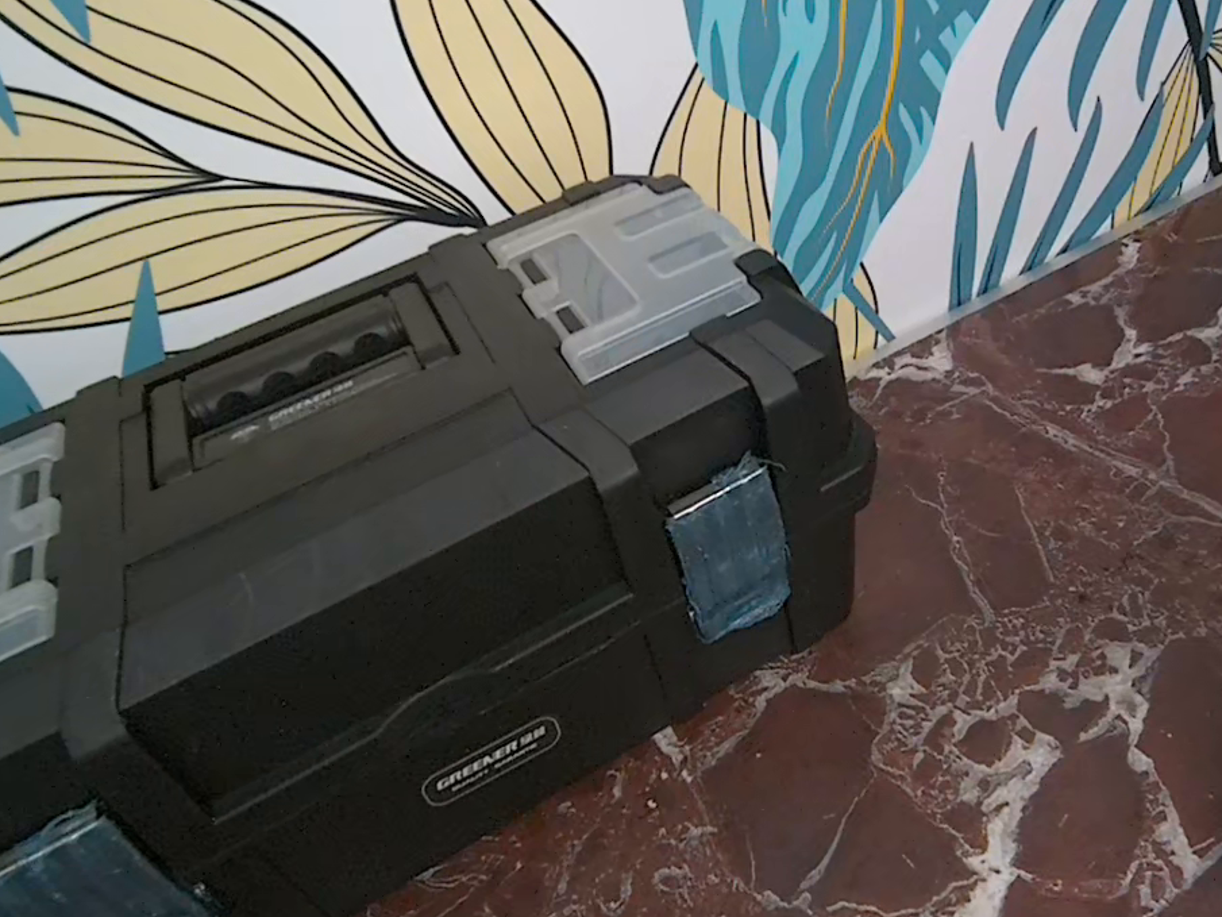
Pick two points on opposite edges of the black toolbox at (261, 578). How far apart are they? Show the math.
Real size ≈ 23.8 cm
Edges: (140, 372), (431, 866)
Size in pixels = √((431 - 140)² + (866 - 372)²) = 573 px
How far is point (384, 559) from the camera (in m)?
0.314
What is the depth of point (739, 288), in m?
0.375
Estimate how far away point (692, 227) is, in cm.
40.8
